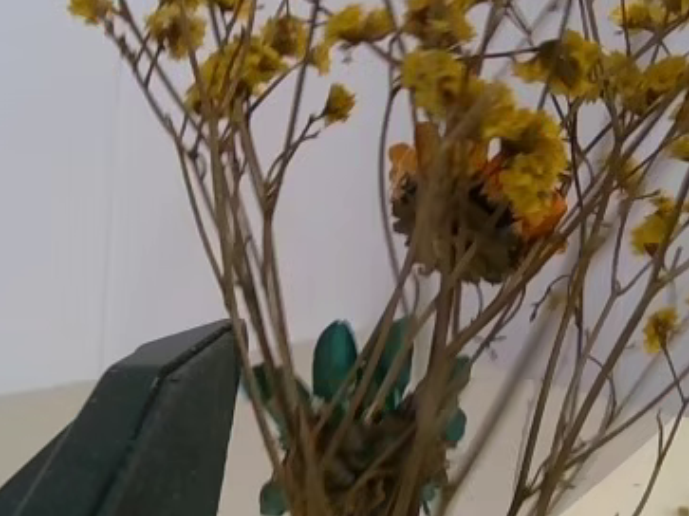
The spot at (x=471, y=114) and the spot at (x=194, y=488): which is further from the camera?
The spot at (x=471, y=114)

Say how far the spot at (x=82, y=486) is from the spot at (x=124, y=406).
About 0.4 inches

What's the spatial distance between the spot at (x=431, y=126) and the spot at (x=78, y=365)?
About 20.9 inches

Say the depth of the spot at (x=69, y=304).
About 24.2 inches

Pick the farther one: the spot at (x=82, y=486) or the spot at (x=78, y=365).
The spot at (x=78, y=365)

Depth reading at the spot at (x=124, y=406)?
About 2.9 inches

